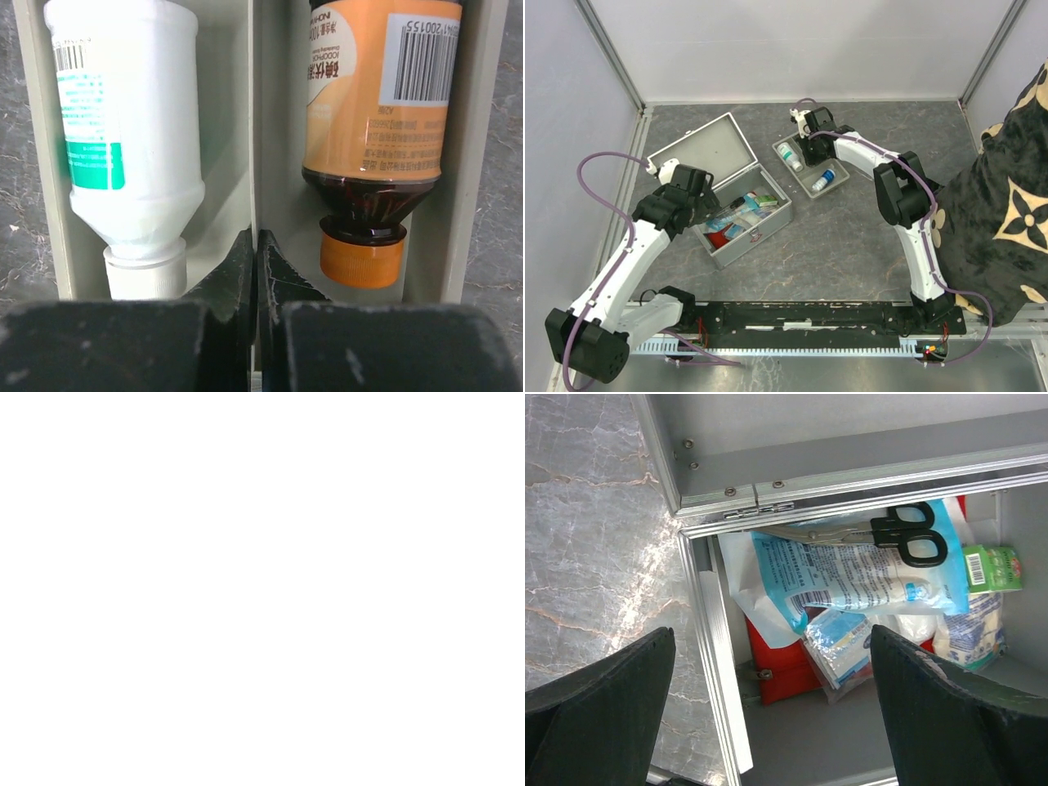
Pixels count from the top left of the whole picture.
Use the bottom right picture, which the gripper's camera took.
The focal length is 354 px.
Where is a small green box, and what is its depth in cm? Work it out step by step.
Position in the image: (993, 567)
Edges: (990, 546), (995, 592)
Size in pixels = √((995 − 990)² + (592 − 546)²) = 46 px
Real size ≈ 3.4 cm
Distance from the camera = focal length × real size ÷ size in pixels = 354 × 3.4 ÷ 46 = 26.2 cm
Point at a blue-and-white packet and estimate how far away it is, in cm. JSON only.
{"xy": [849, 578], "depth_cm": 24.0}
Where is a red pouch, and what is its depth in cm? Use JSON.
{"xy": [783, 663], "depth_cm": 27.8}
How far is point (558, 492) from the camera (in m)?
0.252
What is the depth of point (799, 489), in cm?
15.5
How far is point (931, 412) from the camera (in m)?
0.178
